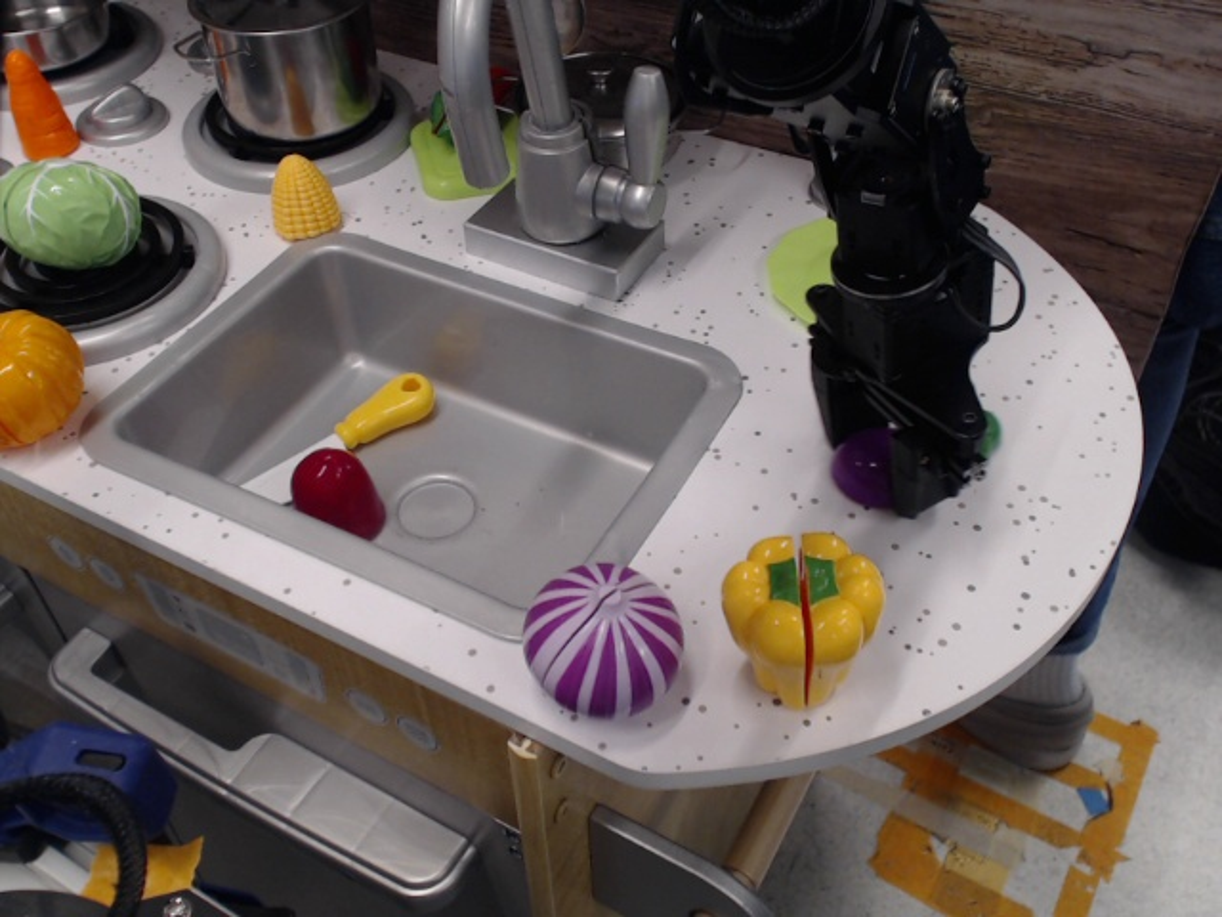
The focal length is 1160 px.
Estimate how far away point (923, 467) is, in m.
0.429
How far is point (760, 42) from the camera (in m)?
0.263
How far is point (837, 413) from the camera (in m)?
0.481
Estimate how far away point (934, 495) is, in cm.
46.1
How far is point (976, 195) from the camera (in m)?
0.392
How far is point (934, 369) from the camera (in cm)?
42.5
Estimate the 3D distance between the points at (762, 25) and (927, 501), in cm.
24.9
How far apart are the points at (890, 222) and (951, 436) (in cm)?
9.0
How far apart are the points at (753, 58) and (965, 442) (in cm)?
17.5
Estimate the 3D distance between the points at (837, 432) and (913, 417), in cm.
5.6
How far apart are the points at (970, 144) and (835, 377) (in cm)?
11.8
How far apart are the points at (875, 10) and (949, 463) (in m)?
0.187
